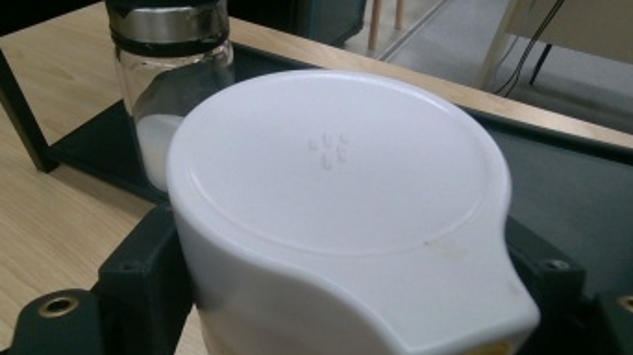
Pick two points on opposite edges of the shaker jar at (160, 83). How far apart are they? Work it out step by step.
Actual span ≈ 5.5 cm
Edges: (120, 88), (232, 75)
Span in pixels = √((232 - 120)² + (88 - 75)²) = 113 px
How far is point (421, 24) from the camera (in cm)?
213.5
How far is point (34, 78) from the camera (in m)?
0.348
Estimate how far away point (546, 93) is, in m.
1.688
